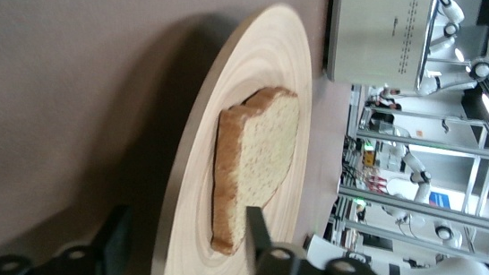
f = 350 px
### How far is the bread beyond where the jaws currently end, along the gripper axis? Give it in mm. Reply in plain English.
The fingertips would draw even with the bread after a forward move of 89 millimetres.

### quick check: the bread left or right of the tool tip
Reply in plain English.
Relative to the gripper, the bread is on the right.

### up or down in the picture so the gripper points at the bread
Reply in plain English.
For the fingers to point right at the bread, the wrist-cam view says move up.

